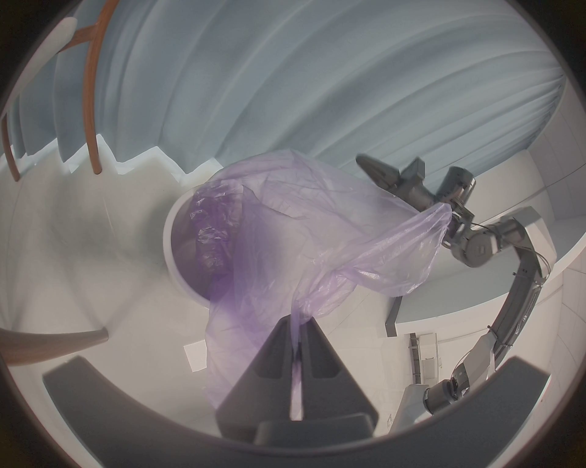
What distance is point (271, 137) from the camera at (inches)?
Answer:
I'd say 16.9 inches.
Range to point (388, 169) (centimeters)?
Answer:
Approximately 21.5 centimeters.
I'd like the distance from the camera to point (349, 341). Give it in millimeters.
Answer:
Roughly 767 millimeters.
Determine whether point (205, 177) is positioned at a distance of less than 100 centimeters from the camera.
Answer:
Yes.
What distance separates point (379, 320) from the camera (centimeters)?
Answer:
The camera is 112.6 centimeters from point (379, 320).
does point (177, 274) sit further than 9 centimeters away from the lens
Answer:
Yes.
